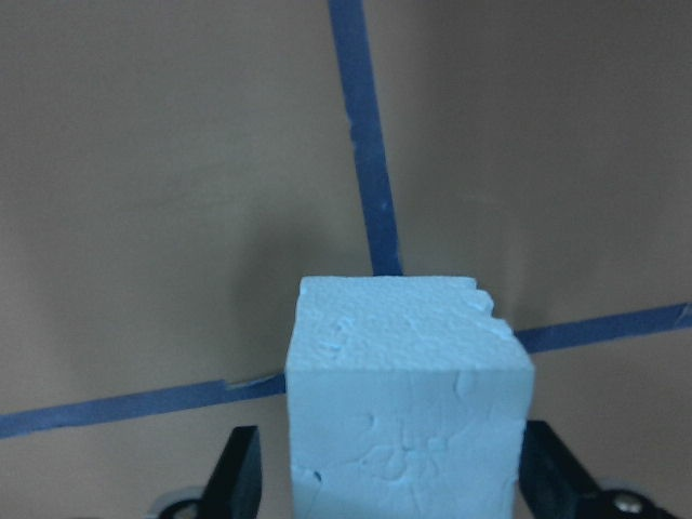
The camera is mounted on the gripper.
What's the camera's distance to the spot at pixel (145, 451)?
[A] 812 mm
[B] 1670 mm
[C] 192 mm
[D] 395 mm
C

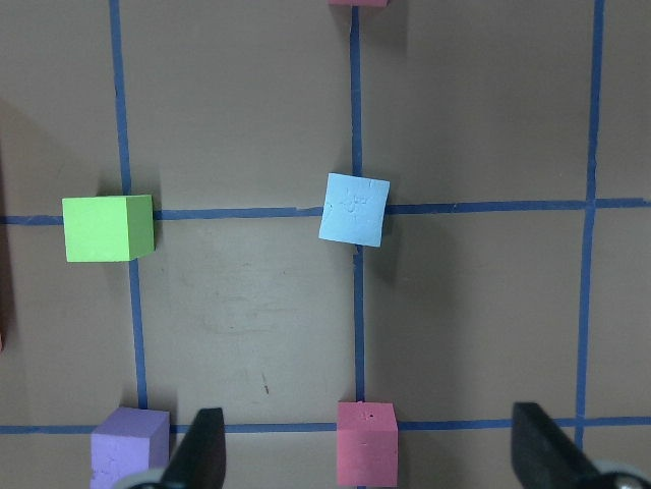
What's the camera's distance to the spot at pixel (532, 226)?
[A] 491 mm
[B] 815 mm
A

